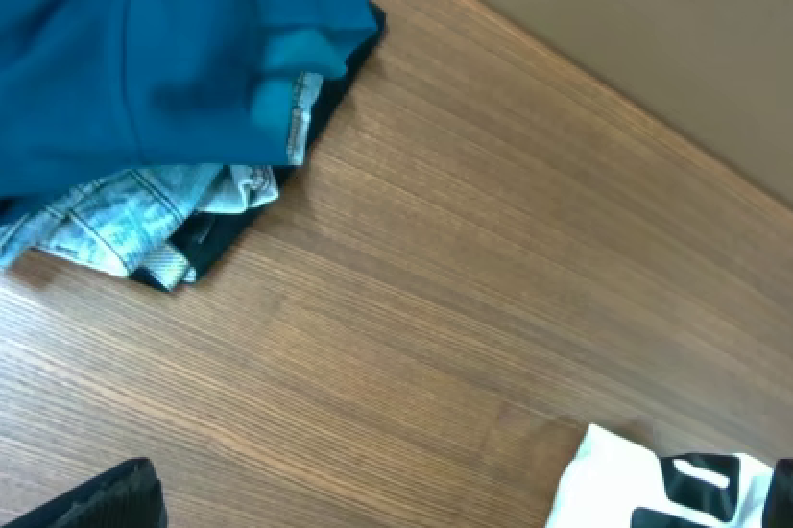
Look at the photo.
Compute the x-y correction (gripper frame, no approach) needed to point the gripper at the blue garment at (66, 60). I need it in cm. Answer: Move the gripper 18.4 cm to the left and 3.4 cm up.
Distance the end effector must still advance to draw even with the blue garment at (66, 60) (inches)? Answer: Estimated 8.8 in.
